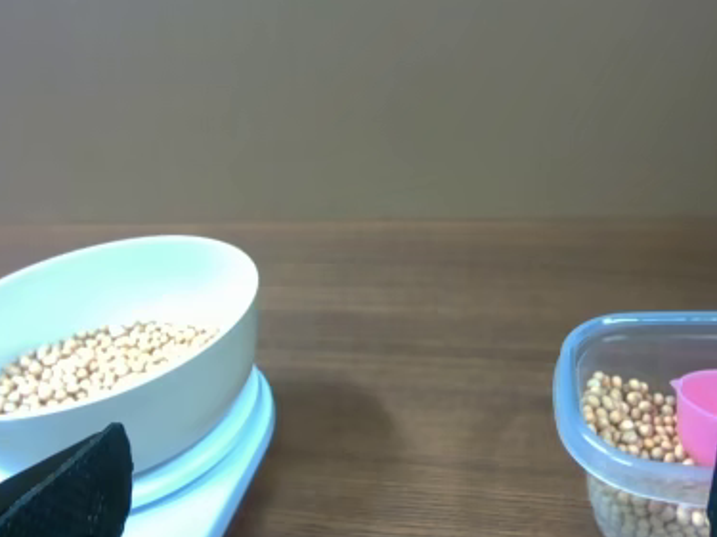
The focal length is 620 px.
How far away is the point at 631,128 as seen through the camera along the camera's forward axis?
546 millimetres

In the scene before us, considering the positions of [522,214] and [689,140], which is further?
[522,214]

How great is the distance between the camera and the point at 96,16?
62.4 centimetres

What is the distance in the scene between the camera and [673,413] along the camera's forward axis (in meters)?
0.293

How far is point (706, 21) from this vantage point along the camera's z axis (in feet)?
1.599

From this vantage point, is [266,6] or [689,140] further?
[266,6]

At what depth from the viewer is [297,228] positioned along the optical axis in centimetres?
66.5

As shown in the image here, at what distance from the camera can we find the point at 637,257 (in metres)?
0.514

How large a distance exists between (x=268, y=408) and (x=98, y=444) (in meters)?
0.287

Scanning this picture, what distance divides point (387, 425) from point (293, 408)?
65 mm

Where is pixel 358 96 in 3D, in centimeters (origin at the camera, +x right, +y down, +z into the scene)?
(0.1, -16.7, 59.7)

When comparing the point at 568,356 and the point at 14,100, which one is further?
the point at 14,100

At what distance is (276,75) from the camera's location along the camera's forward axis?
0.608 metres

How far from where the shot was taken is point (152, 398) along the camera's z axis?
28.1cm

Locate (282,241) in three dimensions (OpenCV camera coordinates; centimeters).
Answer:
(-7.5, -2.8, 64.0)

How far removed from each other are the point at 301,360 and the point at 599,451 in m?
0.250

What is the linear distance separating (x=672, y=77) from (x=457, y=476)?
0.404 m

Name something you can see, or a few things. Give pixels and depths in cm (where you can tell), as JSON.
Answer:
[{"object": "bowl", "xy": [115, 306], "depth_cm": 41.6}, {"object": "tub", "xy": [591, 398]}]
